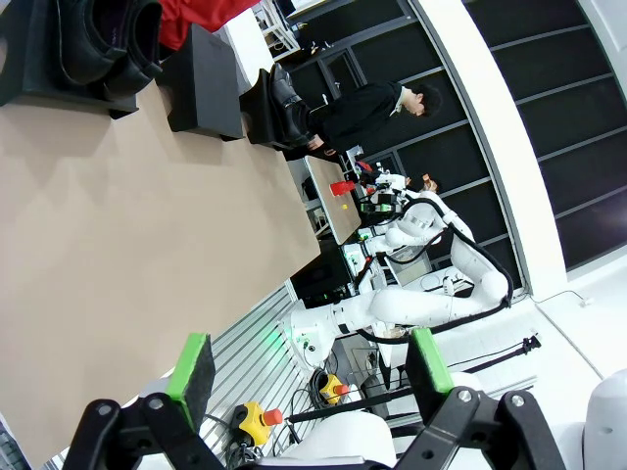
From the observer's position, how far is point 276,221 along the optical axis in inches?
40.91

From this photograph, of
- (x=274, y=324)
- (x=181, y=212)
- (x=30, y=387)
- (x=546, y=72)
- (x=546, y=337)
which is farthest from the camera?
(x=546, y=72)

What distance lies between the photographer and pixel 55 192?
35.9 cm

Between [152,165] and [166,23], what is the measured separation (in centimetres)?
50.4

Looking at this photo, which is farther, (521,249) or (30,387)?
(521,249)

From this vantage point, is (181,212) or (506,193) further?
(506,193)

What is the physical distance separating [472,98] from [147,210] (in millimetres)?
4586

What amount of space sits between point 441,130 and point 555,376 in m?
3.365

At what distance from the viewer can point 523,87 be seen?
3.810m

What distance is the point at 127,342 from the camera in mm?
402

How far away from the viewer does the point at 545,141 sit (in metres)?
3.850

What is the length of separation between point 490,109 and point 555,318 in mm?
2749

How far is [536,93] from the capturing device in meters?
3.766

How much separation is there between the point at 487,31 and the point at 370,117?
3017 millimetres

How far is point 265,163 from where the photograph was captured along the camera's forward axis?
1106mm

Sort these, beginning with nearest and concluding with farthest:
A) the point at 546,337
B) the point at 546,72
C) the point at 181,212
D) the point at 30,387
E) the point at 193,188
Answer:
the point at 30,387, the point at 181,212, the point at 193,188, the point at 546,337, the point at 546,72

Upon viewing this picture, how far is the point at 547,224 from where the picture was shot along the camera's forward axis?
155.45 inches

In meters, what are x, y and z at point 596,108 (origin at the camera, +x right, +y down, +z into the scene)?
(3.896, -1.819, 3.516)

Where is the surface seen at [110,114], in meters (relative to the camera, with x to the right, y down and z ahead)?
(-0.334, -0.208, 0.494)

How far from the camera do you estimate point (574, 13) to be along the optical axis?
3306 millimetres

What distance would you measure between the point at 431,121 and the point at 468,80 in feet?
2.590

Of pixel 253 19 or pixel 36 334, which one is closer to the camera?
pixel 36 334

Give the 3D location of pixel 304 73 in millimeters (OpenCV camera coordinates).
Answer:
(-135, -2597, 5132)
